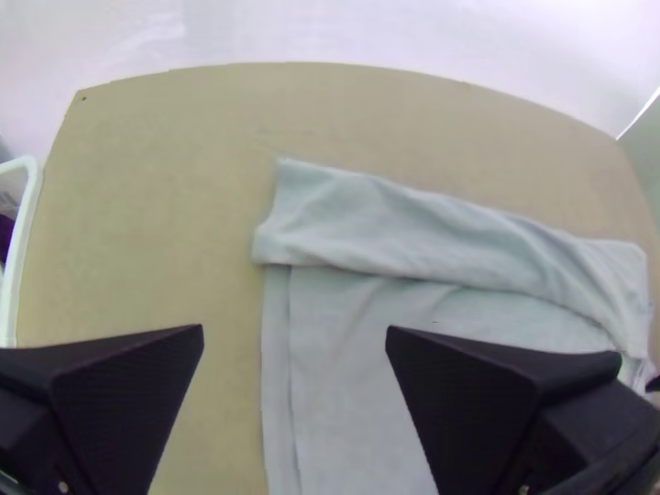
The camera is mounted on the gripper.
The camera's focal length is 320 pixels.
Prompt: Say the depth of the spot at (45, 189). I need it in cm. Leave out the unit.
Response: 25.1

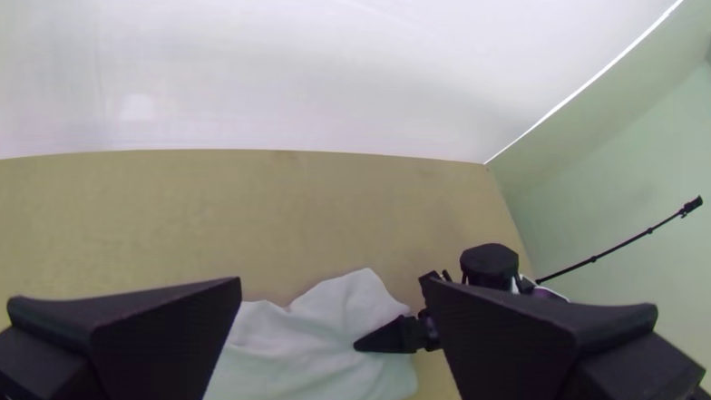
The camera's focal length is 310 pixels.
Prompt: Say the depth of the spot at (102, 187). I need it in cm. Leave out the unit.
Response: 32.9

